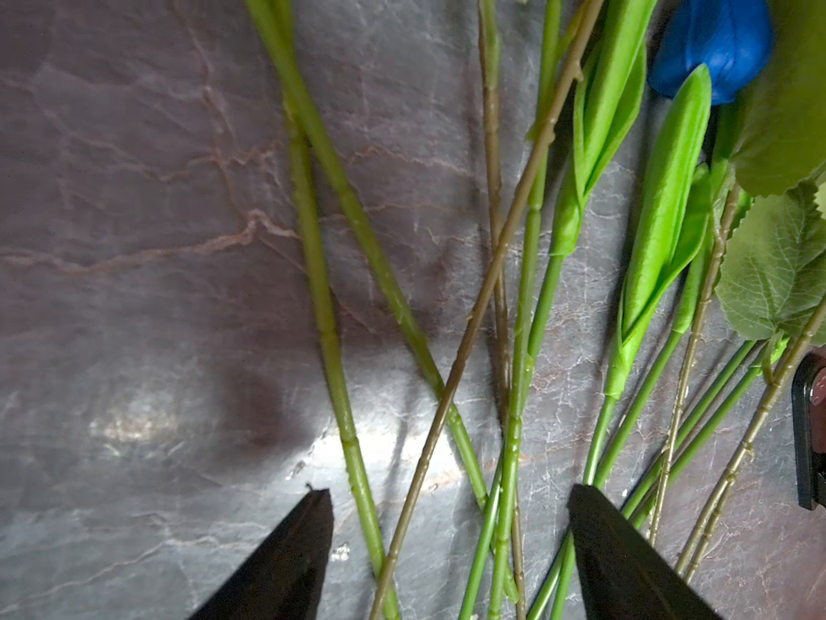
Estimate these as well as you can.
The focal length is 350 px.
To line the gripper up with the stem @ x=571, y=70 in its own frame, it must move 10.0 cm up.
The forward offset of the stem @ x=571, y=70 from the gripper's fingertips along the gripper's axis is 5.5 cm.
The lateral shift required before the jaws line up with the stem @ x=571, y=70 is 3.4 cm right.
